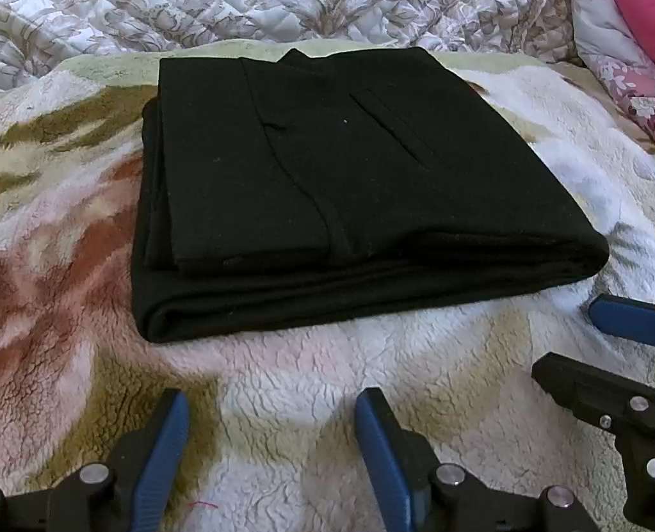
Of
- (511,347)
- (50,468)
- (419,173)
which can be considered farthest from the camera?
(419,173)

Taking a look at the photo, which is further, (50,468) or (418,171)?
(418,171)

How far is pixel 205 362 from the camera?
12.2cm

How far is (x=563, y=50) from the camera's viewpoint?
1.497ft

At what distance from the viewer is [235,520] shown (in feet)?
0.296

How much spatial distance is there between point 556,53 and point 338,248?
0.584m

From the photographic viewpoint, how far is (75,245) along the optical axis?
160mm

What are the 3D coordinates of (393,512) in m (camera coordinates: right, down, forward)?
(0.016, 0.053, 0.073)

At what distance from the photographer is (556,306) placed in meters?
0.159

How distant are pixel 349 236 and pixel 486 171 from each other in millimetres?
90

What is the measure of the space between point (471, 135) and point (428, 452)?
0.553ft

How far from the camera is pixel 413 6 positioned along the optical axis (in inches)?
14.83

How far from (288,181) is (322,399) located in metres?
0.080

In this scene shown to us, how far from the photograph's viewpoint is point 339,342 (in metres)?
0.133

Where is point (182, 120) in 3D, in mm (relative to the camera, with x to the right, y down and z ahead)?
(-63, -68, 162)

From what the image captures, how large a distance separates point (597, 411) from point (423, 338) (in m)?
0.070

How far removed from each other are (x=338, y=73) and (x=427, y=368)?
0.186m

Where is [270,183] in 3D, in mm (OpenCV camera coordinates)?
(-21, -31, 143)

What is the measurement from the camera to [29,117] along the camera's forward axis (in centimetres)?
20.1

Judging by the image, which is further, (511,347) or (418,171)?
(418,171)

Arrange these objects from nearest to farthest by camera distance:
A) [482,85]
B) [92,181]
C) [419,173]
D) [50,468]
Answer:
[50,468], [419,173], [92,181], [482,85]

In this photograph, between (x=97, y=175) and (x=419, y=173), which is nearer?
(x=419, y=173)

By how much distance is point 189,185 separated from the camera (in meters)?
0.133
